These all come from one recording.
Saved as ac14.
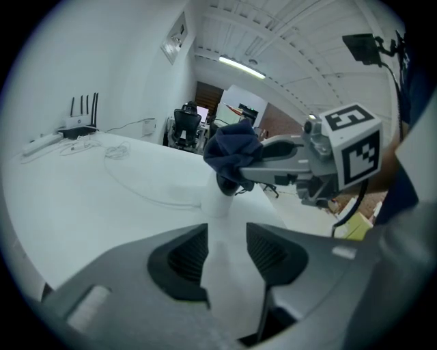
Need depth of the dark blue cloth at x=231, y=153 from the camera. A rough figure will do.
134 mm
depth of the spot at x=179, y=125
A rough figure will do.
1722 mm
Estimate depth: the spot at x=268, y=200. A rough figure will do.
361 mm
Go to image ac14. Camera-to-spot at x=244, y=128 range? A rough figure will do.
127 mm
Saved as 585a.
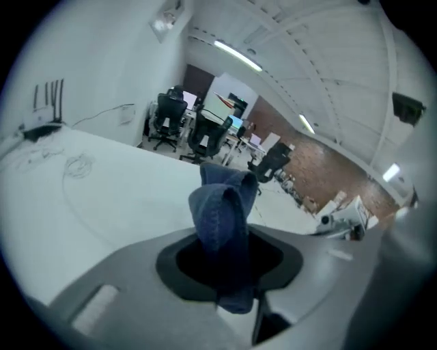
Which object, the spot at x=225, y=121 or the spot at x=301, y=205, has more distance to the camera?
The spot at x=301, y=205
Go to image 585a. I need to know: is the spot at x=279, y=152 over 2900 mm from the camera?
No
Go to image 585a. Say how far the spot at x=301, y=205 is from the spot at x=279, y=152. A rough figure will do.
2554 mm
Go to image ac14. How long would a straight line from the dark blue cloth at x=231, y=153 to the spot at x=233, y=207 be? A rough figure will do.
182 mm
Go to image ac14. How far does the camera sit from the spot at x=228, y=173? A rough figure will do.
151 mm
